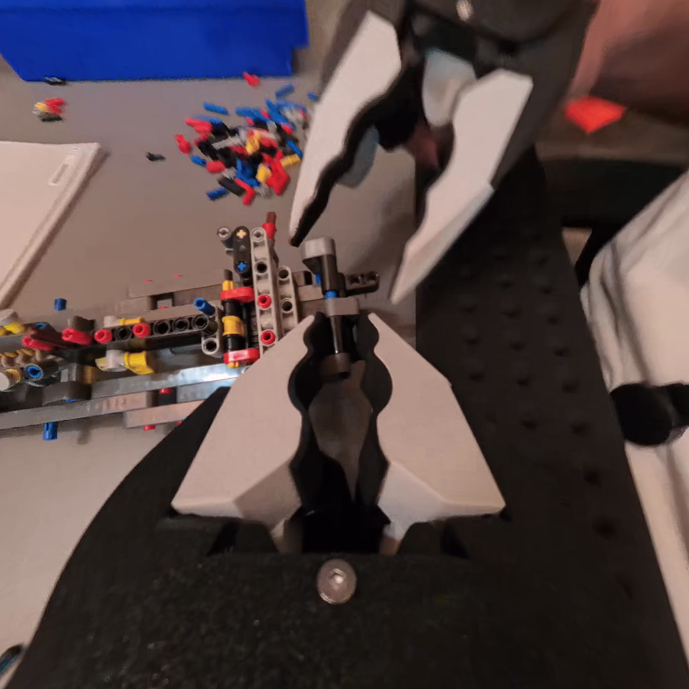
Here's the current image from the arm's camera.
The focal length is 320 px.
1. i need the depth for the point at (244, 477)
~68 millimeters.
2. What's the camera depth reading for the point at (429, 307)?
~192 millimeters.
3. What's the as-the-crow-flies distance from the point at (102, 387) to the point at (429, 307)?
~173 millimeters.
